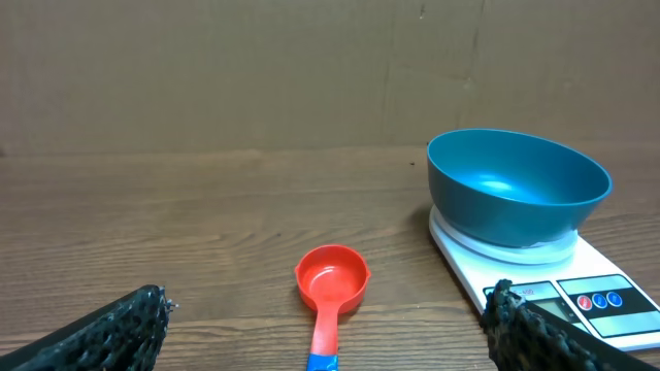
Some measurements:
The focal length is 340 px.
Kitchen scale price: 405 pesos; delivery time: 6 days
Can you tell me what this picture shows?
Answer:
A robot's dark gripper fingers reach over a wooden surface holding a red scoop with a blue-ended handle and a digital scale with a blue bowl on top, in front of a plain brown backdrop.
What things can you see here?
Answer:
A red scoop, a blue bowl, a white digital scale, a wooden surface, a brown backdrop and two dark gripper fingers.
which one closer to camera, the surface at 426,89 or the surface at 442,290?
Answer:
The surface at 442,290
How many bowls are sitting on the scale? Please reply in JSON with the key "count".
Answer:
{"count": 1}
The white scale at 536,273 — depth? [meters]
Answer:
0.309 m
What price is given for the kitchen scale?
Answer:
405 pesos
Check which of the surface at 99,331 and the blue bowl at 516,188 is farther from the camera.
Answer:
The blue bowl at 516,188
